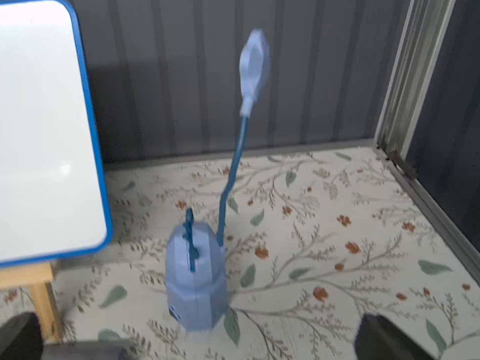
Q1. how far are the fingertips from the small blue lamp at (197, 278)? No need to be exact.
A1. about 205 mm

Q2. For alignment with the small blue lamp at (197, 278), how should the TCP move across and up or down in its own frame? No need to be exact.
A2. left by 9 mm and down by 140 mm

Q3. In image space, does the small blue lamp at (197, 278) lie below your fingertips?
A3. no

